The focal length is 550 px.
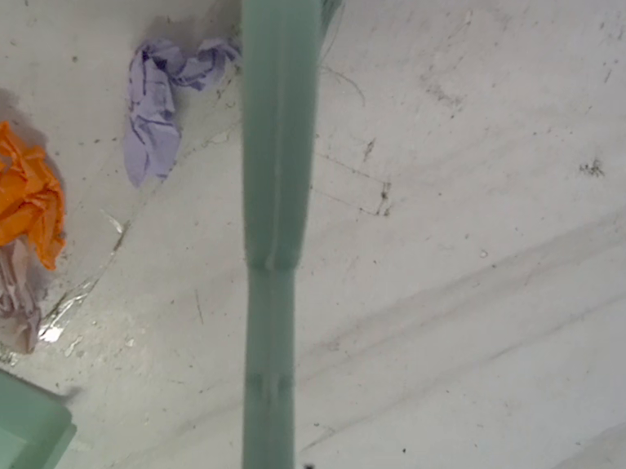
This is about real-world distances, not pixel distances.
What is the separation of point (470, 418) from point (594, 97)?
145mm

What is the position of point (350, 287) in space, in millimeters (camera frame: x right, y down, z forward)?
(14, 19, 226)

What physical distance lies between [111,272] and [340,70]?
0.105 m

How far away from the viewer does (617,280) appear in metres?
0.276

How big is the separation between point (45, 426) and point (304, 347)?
4.01 inches

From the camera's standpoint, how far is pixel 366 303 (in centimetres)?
23.1

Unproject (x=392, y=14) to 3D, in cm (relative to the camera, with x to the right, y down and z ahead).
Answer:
(2.7, -7.3, 19.4)

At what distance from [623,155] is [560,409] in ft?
0.394

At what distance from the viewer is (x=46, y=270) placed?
0.596 ft

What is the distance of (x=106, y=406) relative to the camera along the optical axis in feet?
0.676

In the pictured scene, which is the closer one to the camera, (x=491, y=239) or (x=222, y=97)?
(x=222, y=97)

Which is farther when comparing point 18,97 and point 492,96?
point 492,96

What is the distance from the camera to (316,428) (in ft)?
0.798

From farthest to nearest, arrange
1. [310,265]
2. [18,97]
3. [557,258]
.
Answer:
[557,258], [310,265], [18,97]

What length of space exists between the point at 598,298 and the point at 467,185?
0.096 m

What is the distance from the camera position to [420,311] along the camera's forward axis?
0.793 feet

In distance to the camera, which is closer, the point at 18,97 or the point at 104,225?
the point at 18,97

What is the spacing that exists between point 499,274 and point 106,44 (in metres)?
0.182

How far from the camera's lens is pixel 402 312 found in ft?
0.783

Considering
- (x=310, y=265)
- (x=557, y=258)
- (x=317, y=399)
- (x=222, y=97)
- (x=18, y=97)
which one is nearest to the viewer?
(x=18, y=97)

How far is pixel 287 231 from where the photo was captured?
8.5 cm

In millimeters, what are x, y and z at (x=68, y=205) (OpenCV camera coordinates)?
(-82, -9, 177)

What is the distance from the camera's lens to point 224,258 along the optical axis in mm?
202
